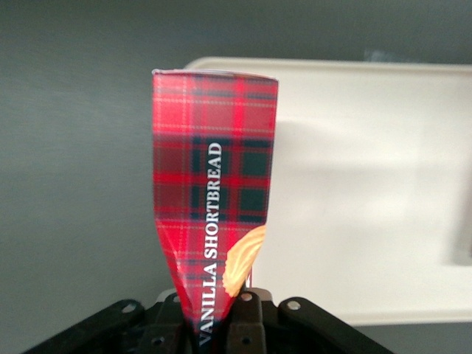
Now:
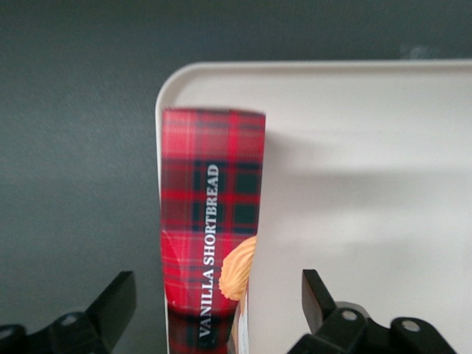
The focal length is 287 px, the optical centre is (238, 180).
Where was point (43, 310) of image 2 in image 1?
[80, 250]
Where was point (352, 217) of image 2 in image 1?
[322, 183]
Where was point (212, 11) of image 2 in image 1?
[221, 17]
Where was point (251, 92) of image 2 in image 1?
hidden
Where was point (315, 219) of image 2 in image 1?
[294, 183]
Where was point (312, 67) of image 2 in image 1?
[296, 66]
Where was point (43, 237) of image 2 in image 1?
[81, 192]
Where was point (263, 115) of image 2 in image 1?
moved
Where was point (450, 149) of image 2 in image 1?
[397, 133]
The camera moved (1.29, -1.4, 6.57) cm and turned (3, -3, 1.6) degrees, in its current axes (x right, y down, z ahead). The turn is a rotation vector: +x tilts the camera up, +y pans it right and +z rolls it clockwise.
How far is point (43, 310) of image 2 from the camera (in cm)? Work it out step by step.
Same point in image 1: (80, 250)
Lens distortion: small
Corrected for the turn = (80, 250) rotated by (-3, 3, -1.6) degrees = (99, 268)
Disparity in x = 99 - 43 = 56 px
Pixels from centre = 99 - 238 = -139 px
Depth = (focal length * move right - pixels from centre * move ahead) / disparity = (287 * 1.29 - (-139) * 6.57) / 56 = (370.23 - (-913.23)) / 56 = 1283.46 / 56 = 22.9 cm
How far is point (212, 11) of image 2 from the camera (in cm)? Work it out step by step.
Same point in image 1: (221, 17)
Lens distortion: small
Corrected for the turn = (221, 17) rotated by (-3, 3, -1.6) degrees = (232, 37)
Disparity in y = 37 - 11 = 26 px
Pixels from centre = 37 - 180 = -143 px
Depth = (focal length * move down - pixels from centre * move ahead) / disparity = (287 * (-1.4) - (-143) * 6.57) / 26 = (-401.8 - (-939.51)) / 26 = 537.71 / 26 = 20.7 cm
